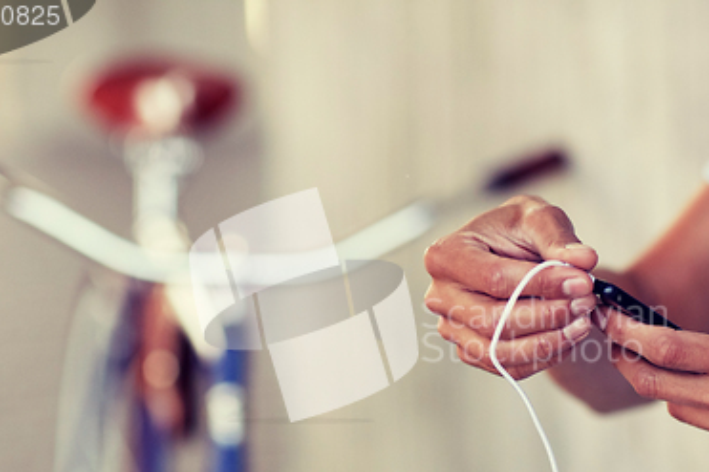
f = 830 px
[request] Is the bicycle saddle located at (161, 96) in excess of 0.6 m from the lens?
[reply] Yes
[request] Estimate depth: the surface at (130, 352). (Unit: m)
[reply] 1.144 m
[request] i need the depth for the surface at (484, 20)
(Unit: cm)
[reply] 94.9 cm
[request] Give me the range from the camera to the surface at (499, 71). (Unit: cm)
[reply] 93.7 cm
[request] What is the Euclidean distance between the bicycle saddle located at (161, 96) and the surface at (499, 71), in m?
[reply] 0.412 m
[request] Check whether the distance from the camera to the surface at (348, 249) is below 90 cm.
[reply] Yes
